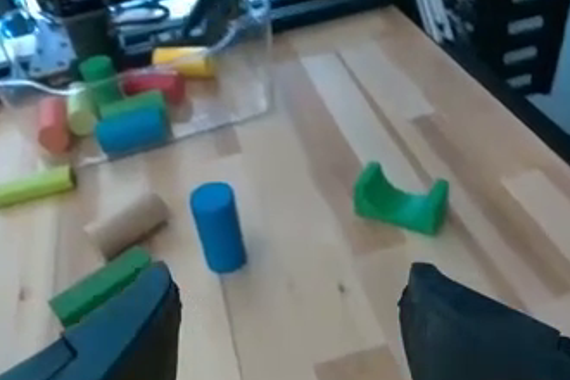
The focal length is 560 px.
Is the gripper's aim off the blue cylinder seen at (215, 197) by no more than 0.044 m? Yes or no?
no
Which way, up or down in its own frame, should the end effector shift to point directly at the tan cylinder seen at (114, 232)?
down
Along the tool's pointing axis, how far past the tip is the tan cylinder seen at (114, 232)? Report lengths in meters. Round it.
0.28 m
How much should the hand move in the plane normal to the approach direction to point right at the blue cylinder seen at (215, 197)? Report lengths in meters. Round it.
left 0.03 m, then down 0.07 m
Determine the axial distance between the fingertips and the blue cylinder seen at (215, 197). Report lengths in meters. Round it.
0.25 m
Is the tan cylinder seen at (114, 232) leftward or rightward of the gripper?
left
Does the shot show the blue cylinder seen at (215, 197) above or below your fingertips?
above
